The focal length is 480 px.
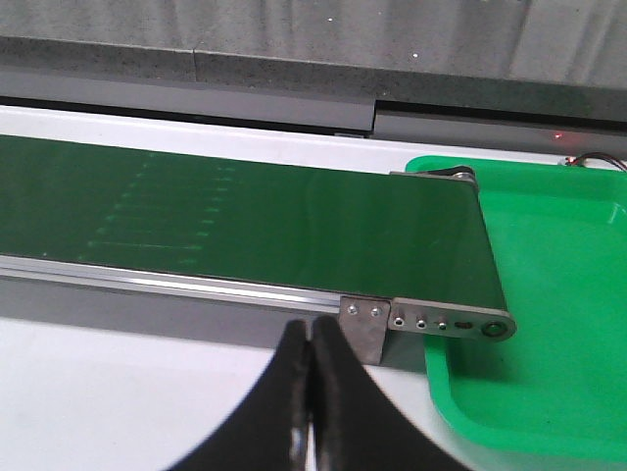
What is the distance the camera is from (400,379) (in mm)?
357

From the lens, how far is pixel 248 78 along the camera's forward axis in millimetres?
586

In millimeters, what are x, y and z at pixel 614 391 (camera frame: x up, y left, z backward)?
(-120, -220, -352)

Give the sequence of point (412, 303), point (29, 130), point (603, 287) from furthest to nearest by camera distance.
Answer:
point (29, 130) → point (603, 287) → point (412, 303)

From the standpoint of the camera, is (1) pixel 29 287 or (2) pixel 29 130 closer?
(1) pixel 29 287

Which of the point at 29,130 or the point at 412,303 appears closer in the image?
the point at 412,303

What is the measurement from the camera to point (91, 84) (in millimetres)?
623

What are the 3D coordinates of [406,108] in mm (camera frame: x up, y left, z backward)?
(146, -121, -610)

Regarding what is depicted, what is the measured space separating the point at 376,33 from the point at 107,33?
34.6cm

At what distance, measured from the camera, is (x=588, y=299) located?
16.70 inches

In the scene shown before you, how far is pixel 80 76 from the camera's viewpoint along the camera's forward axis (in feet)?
2.02

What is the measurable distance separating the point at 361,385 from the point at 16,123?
0.67 m

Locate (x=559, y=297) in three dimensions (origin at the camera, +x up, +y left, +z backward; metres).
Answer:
(-0.064, -0.218, -0.424)

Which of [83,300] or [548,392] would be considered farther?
[83,300]

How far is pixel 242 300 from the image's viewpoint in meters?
0.34

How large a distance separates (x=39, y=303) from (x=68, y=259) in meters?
0.09

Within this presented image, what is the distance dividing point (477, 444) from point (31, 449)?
276 millimetres

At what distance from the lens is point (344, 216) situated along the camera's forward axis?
390mm

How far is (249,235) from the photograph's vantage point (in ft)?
1.21

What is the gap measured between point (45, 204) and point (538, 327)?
407 mm

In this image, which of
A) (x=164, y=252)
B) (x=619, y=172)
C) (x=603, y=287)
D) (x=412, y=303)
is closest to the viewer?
(x=412, y=303)

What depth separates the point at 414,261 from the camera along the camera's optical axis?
13.82 inches

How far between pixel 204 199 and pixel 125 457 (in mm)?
193
